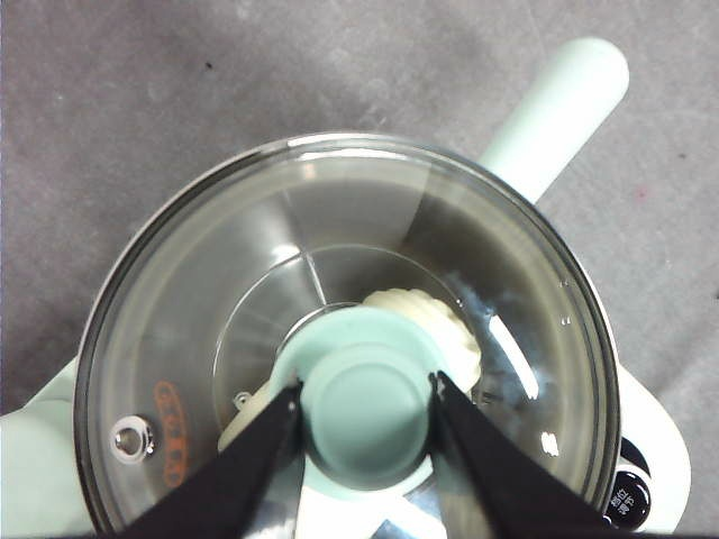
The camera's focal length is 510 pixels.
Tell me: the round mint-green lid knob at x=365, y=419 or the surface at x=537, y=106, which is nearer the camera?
the round mint-green lid knob at x=365, y=419
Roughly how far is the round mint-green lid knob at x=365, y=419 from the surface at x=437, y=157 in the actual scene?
88mm
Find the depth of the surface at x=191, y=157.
299mm
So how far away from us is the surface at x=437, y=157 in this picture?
159mm
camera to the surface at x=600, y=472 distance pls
150mm
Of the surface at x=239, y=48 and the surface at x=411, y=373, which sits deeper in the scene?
the surface at x=239, y=48
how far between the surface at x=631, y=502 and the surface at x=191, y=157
286mm
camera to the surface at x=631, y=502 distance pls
226mm
